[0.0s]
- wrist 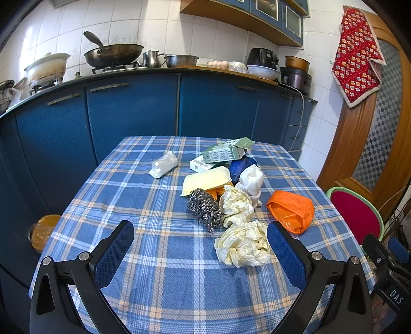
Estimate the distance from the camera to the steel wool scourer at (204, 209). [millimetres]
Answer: Roughly 215 millimetres.
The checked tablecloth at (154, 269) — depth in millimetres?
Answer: Roughly 164 millimetres.
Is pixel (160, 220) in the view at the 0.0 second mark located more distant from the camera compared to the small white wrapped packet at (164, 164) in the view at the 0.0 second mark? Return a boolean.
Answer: False
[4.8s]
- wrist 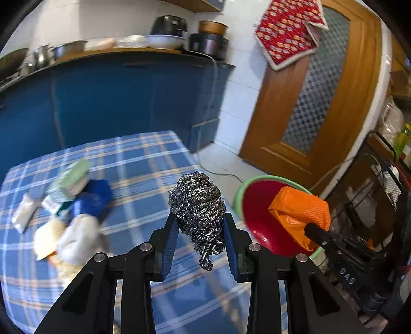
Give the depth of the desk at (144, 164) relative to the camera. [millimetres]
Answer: Roughly 316 millimetres.
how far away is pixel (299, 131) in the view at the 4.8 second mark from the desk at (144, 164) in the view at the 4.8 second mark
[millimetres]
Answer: Roughly 1156 millimetres.
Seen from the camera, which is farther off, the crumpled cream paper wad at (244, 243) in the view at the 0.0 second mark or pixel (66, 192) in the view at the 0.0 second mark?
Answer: Pixel (66, 192) in the view at the 0.0 second mark.
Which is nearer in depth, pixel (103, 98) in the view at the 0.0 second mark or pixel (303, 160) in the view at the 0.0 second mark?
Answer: Pixel (103, 98) in the view at the 0.0 second mark.
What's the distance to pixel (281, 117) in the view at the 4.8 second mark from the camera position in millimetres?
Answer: Roughly 1028 millimetres.
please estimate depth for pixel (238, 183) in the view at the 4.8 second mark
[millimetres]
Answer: Roughly 1206 millimetres.
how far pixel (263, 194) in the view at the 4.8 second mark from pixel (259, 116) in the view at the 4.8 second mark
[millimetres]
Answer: Roughly 908 millimetres.
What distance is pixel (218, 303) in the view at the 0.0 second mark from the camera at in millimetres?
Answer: Roughly 133 millimetres.
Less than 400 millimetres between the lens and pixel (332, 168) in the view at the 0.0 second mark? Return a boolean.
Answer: False
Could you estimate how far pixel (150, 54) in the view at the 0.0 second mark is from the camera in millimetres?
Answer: Roughly 733 millimetres.
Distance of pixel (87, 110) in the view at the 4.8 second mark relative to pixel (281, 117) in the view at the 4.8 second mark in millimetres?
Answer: Roughly 1202 millimetres.
